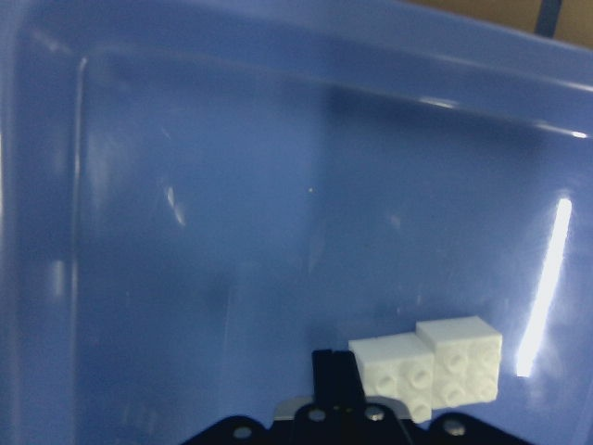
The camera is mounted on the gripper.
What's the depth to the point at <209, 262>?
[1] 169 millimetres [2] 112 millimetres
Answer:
[1] 169 millimetres
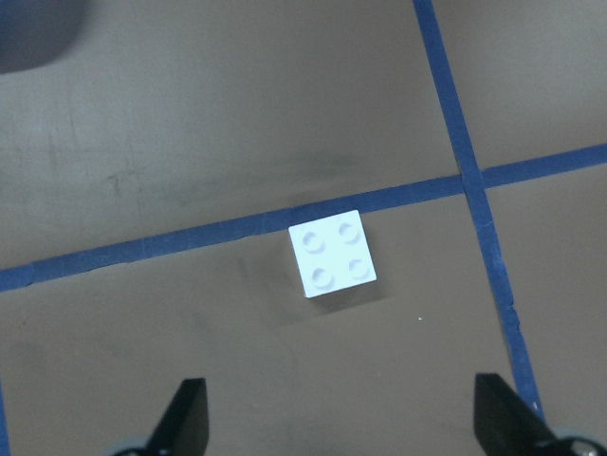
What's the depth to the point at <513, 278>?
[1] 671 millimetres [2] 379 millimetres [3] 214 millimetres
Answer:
[3] 214 millimetres
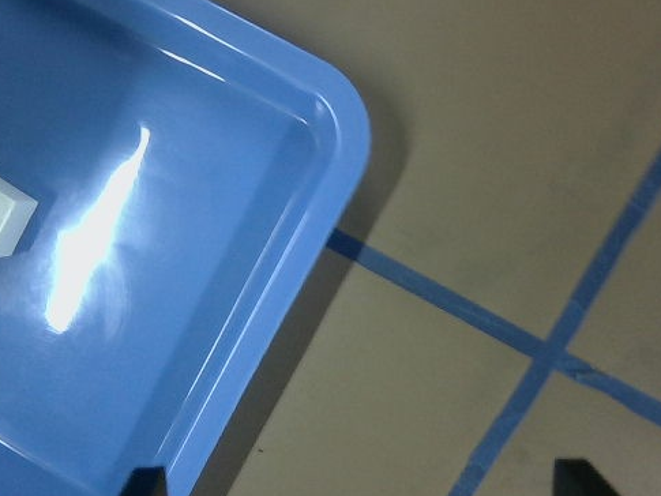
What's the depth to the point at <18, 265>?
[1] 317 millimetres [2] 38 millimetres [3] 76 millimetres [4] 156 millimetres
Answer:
[1] 317 millimetres
